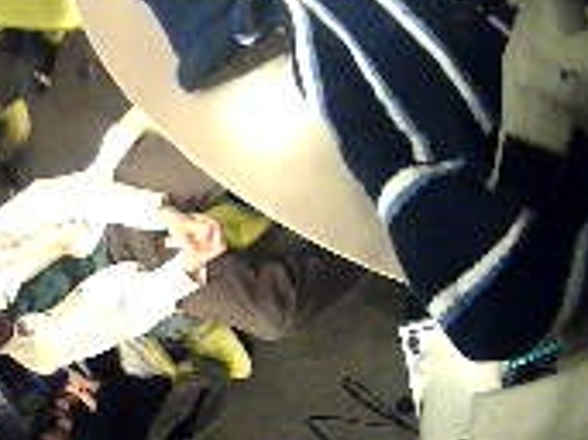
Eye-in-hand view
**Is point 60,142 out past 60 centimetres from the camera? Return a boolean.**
True

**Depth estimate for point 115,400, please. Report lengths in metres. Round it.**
Roughly 0.78 metres.

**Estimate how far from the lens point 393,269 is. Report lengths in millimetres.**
Roughly 201 millimetres.

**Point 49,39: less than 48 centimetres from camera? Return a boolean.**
False

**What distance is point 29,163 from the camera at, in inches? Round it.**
Roughly 62 inches.

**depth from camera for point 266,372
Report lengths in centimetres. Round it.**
Roughly 147 centimetres.

